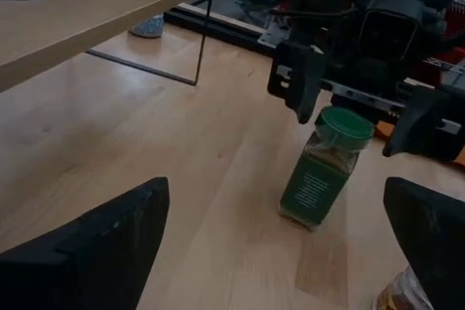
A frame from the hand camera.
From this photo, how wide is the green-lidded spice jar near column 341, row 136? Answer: 4.1 cm.
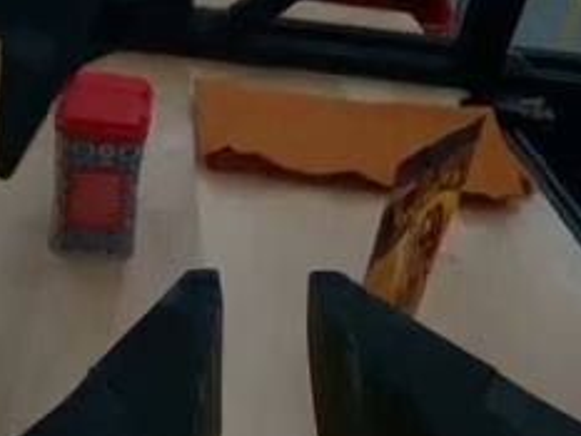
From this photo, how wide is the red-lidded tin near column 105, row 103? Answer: 4.1 cm.
